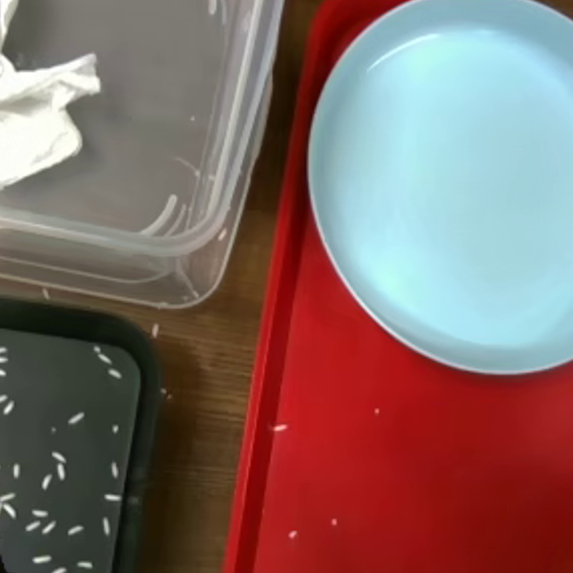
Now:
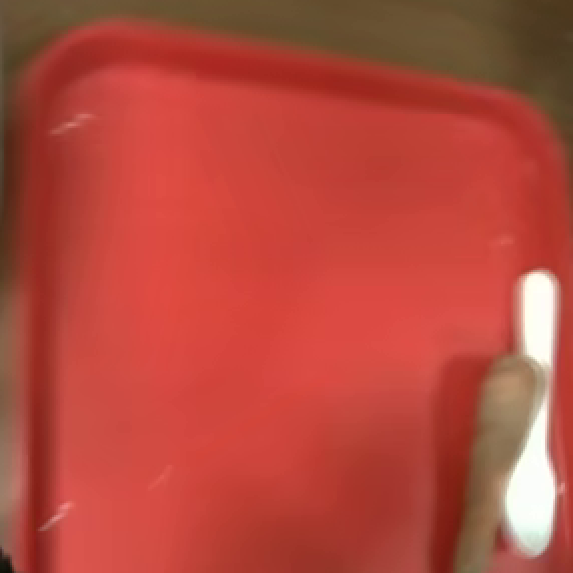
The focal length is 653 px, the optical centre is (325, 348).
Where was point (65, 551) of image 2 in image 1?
[279, 462]
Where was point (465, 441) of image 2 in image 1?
out of view
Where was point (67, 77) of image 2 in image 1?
[348, 21]
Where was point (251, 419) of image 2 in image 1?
[462, 376]
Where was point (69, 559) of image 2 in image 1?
[281, 470]
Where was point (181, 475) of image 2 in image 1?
[390, 415]
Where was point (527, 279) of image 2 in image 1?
out of view
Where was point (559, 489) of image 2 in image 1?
out of view
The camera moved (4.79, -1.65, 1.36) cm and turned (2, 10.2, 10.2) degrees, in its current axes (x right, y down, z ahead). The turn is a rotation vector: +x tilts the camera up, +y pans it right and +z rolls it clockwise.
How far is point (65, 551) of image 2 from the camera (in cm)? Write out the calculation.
In image 1: (279, 462)
Lens distortion: small
Corrected for the turn = (279, 462) rotated by (-2, -10.2, -10.2) degrees = (183, 506)
Disparity in x = 183 - 65 = 118 px
Pixels from centre = 183 - 325 = -142 px
Depth = (focal length × move right - pixels from centre × move ahead) / disparity = (653 × 4.79 - (-142) × 1.36) / 118 = (3127.87 - (-193.12)) / 118 = 3320.99 / 118 = 28.1 cm
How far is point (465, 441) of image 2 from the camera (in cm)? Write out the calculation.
In image 1: out of view, so can't triangulate
Depth by eye ≈ 35.3 cm
